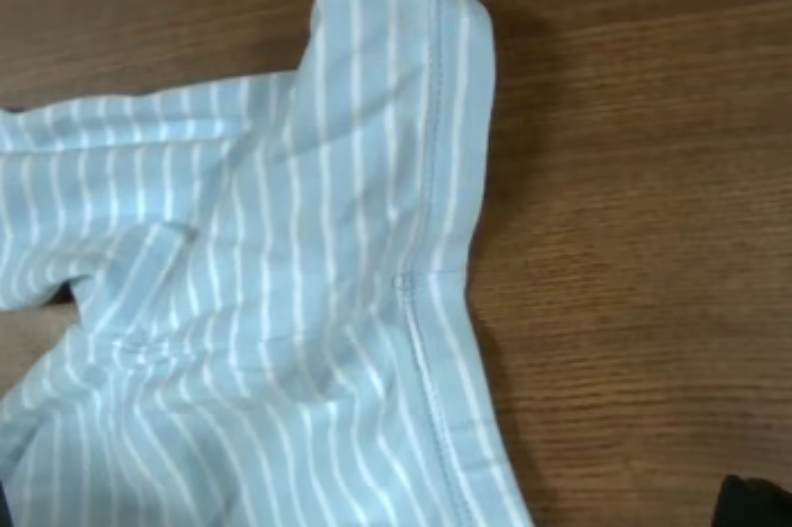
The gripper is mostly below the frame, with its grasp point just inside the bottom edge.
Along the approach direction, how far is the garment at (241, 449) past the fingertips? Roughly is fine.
Around 0.12 metres.
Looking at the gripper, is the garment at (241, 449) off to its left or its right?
Left.
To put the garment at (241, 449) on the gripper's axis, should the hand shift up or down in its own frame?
Down.
